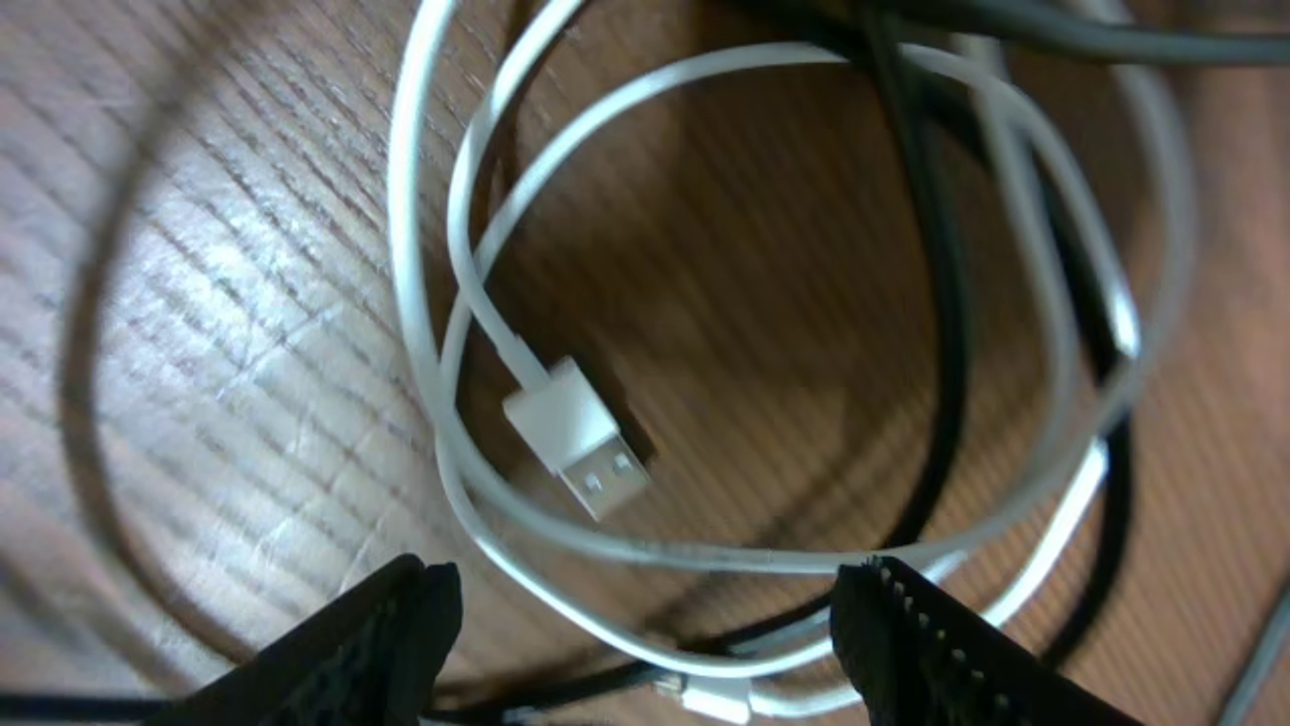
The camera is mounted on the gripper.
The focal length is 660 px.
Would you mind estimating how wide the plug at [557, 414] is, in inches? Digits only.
0.6

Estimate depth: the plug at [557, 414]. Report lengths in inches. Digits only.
4.3

